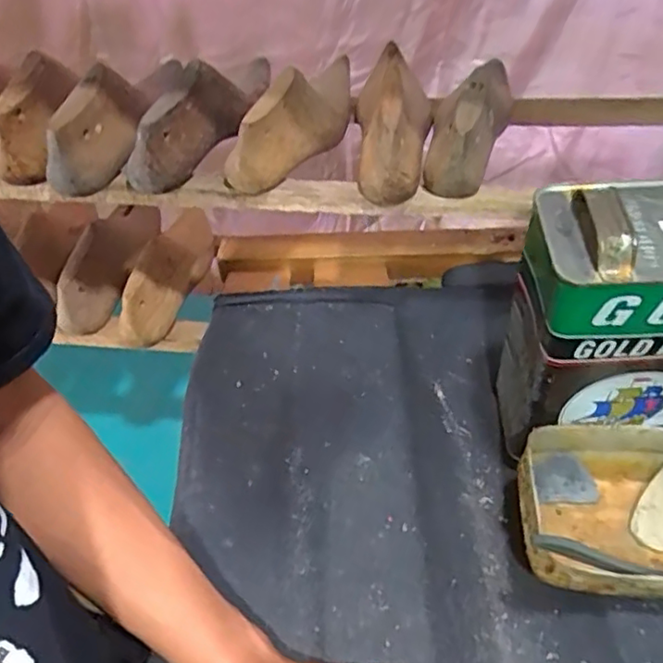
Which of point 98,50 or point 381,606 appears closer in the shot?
point 381,606

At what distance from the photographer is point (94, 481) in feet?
1.347

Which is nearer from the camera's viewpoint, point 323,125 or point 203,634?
point 203,634

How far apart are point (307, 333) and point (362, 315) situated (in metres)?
0.065

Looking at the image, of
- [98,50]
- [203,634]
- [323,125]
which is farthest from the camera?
[98,50]

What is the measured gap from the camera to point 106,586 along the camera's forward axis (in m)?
0.403

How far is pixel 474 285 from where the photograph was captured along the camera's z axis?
0.724 m

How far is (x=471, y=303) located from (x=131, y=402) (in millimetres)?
563

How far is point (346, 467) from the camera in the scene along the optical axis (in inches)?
22.74

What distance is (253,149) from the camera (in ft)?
1.738

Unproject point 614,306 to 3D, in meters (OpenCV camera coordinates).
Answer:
(0.184, -0.017, 0.408)

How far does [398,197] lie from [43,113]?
321 millimetres

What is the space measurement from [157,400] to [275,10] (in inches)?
22.80

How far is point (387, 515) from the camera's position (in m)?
0.544

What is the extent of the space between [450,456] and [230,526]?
22.6 cm

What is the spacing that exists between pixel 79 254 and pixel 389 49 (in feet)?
1.340

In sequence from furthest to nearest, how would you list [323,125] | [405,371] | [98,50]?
[98,50] > [405,371] > [323,125]

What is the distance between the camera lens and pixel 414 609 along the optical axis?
0.496 meters

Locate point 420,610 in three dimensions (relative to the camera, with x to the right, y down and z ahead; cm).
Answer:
(7.1, 22.1, 49.6)

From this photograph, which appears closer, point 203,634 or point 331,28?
point 203,634

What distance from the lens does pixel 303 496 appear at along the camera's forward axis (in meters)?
0.564

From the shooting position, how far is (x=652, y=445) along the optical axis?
528 millimetres

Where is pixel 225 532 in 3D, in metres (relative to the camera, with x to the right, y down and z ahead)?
(-0.092, 0.175, 0.545)
